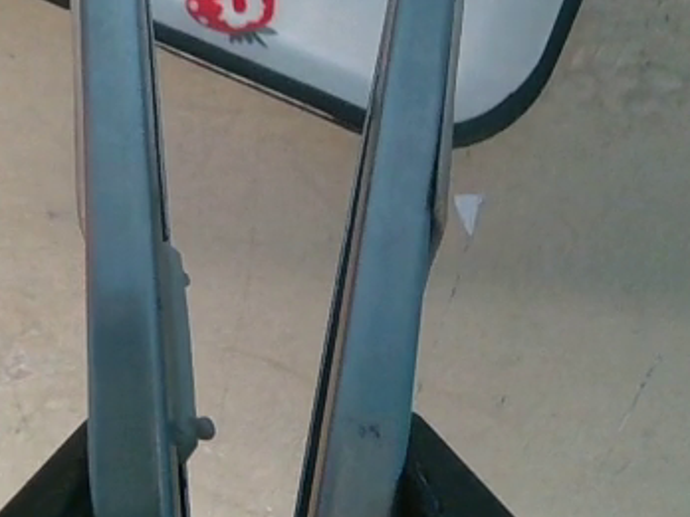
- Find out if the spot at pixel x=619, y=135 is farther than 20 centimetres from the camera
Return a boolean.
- true
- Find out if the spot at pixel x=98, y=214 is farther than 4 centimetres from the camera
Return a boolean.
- true
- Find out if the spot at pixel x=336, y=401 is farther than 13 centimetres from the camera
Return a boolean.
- false
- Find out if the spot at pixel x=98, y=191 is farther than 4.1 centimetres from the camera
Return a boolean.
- true
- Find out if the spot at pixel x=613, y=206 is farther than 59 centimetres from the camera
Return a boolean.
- false
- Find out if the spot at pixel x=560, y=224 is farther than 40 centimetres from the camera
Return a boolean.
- false
